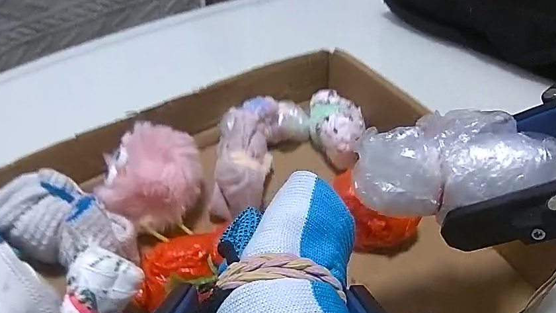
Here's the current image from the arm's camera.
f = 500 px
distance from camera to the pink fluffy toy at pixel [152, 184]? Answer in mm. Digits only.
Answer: 260
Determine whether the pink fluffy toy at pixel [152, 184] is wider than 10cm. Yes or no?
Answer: No
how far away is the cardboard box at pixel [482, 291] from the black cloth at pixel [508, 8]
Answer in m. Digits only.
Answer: 0.301
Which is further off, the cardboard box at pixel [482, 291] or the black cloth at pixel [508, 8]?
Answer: black cloth
